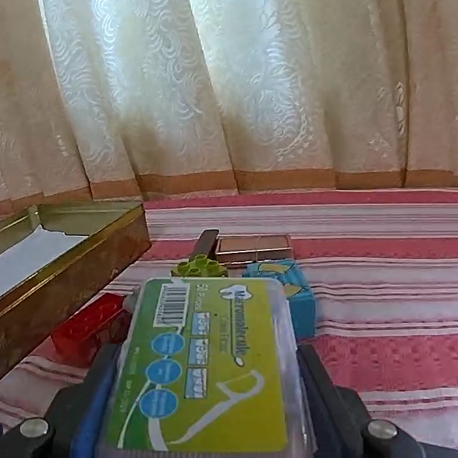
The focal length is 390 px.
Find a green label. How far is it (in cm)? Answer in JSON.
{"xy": [199, 381], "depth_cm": 9.6}
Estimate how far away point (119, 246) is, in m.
0.381
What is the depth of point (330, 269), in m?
0.335
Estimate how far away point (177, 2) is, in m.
0.455
